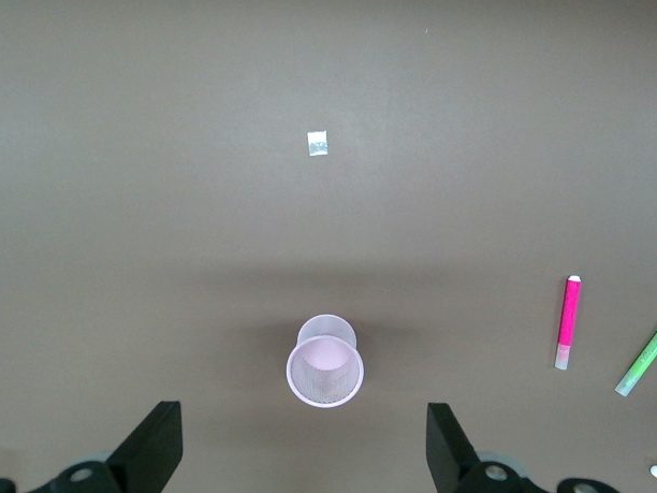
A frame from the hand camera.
Q1. i need the depth for pixel 381,334
A1. 574 mm

Q2. Please tell me the depth of pixel 101,120 as seen from the camera.
A2. 533 mm

Q3. At what distance from the camera does pixel 236,168 appear?
A3. 540 mm

